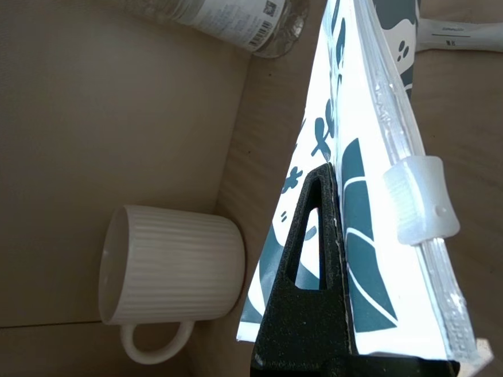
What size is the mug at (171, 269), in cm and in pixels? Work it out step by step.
True span ≈ 12.5 cm
Opposite edges: (160, 362), (179, 211)
Span in the image = √((179 - 160)² + (362 - 211)²) = 152 px
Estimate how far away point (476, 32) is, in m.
0.169
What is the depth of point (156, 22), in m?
0.316
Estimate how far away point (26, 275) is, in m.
0.303
